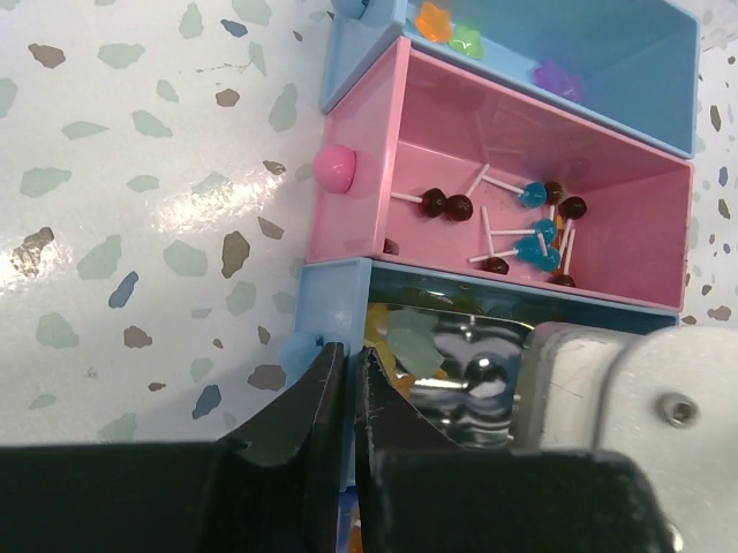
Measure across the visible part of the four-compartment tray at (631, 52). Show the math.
Actual size ~ 17.8 cm
Edges: (331, 36), (696, 81)
Size in pixels = sqrt((696 - 331)**2 + (81 - 36)**2) = 368 px
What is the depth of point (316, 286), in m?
0.184
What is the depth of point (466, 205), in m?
0.230
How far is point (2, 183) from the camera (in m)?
0.164
